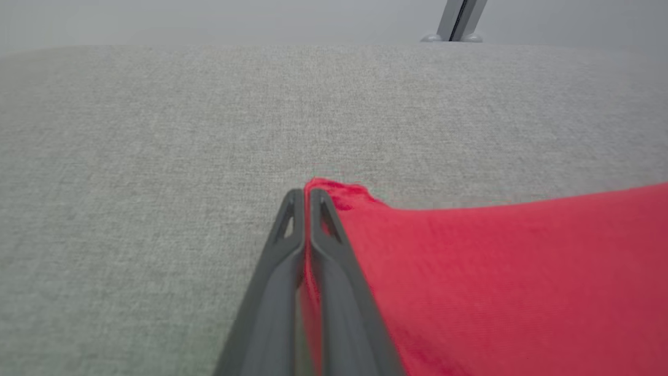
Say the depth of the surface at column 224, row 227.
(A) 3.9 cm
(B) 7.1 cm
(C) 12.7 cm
(C)
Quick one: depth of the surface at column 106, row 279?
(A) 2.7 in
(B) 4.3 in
(B)
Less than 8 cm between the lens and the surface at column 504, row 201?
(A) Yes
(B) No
(B)
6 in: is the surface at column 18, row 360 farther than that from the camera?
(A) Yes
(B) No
(B)
